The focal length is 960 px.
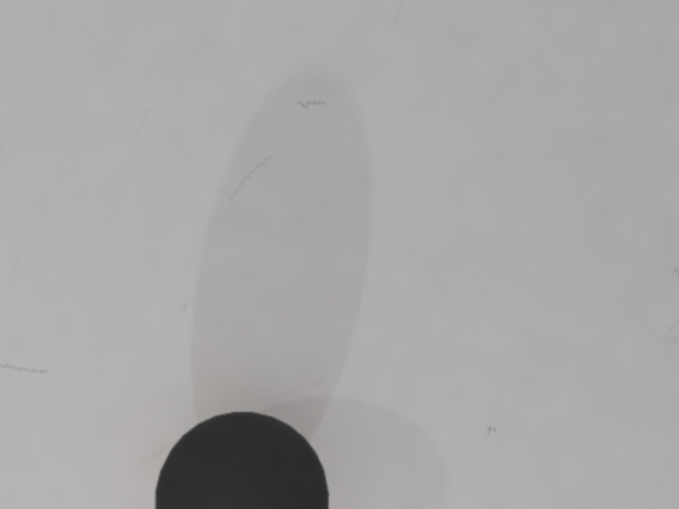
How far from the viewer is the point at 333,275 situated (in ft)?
0.837

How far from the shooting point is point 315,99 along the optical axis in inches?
9.93

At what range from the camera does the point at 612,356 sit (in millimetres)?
261

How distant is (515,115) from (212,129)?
0.262 feet

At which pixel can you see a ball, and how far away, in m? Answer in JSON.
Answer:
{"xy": [238, 489], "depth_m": 0.215}

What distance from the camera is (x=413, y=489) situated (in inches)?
10.24

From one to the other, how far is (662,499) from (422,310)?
0.272ft

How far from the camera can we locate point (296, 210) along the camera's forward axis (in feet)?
0.832

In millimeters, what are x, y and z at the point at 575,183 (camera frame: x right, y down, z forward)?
(62, -19, 258)

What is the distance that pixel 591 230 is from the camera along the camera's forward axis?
0.850 feet

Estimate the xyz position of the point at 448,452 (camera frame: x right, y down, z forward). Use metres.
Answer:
(0.029, 0.053, 0.260)

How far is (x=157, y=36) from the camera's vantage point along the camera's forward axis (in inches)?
9.78

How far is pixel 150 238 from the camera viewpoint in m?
0.251
